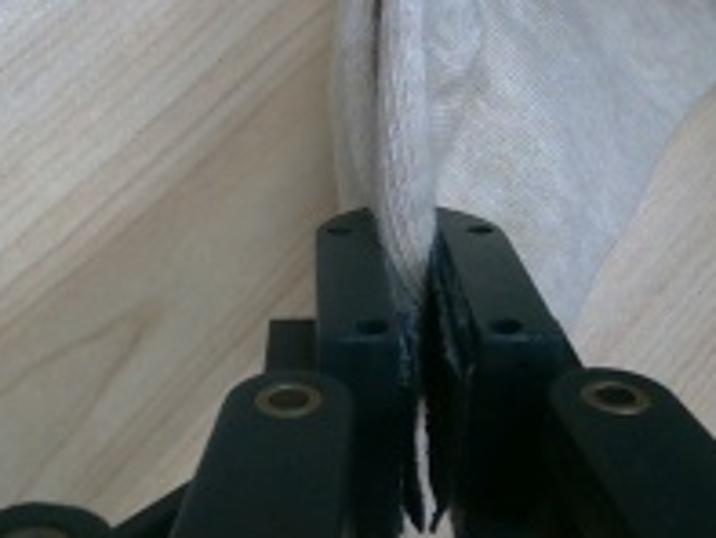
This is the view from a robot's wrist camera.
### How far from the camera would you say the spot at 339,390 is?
7.4 cm

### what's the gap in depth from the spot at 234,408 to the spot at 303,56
6.2 cm

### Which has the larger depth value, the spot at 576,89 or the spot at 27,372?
the spot at 576,89

